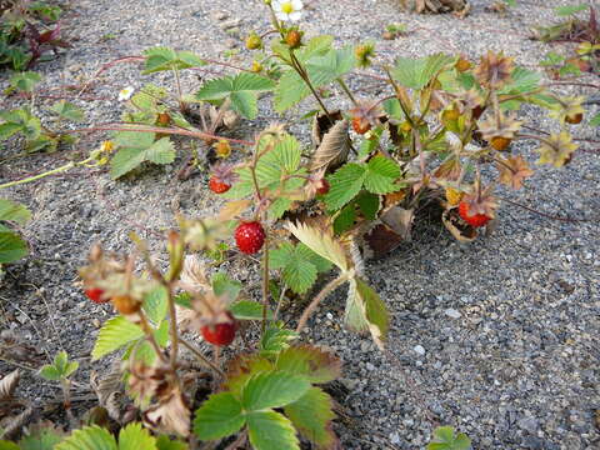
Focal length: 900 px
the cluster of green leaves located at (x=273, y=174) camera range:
44 centimetres.
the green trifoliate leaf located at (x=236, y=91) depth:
51 centimetres.
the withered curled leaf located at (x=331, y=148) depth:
45 centimetres.
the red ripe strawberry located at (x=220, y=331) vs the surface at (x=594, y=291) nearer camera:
The red ripe strawberry located at (x=220, y=331).
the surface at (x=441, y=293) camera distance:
46 centimetres.
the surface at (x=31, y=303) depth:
45 centimetres.
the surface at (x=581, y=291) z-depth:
46 centimetres.
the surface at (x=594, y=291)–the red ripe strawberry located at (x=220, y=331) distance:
22 centimetres.
